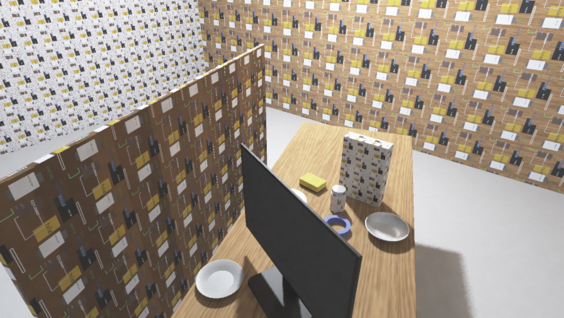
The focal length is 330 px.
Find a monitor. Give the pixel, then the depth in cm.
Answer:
(296, 250), 85.4 cm

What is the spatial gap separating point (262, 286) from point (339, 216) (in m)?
0.43

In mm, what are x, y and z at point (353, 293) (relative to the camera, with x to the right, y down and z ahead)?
(145, 272, 665)

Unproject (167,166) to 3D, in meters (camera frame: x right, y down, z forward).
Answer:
(-0.442, 0.028, 1.272)

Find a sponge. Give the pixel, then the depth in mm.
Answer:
(313, 182), 1491 mm

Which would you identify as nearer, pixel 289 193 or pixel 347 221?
pixel 289 193

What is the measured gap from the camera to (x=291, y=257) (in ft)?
2.92

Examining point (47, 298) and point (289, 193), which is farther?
point (47, 298)

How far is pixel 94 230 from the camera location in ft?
3.20

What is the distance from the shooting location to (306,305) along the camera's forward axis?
89.0 cm

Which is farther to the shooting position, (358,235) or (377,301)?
(358,235)

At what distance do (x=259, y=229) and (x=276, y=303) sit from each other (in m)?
0.23

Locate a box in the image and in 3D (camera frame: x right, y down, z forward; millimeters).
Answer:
(365, 168), at (343, 38, 1350)

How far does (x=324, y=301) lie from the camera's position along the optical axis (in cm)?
78.7

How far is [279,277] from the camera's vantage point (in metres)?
1.06

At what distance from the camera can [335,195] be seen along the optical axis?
4.337 feet

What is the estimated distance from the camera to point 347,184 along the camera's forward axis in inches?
56.74

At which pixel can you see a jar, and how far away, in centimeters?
[338, 199], 132.1 centimeters

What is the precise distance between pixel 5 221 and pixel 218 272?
23.22 inches

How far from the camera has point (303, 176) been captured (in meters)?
1.54

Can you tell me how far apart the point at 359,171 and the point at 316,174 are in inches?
11.34
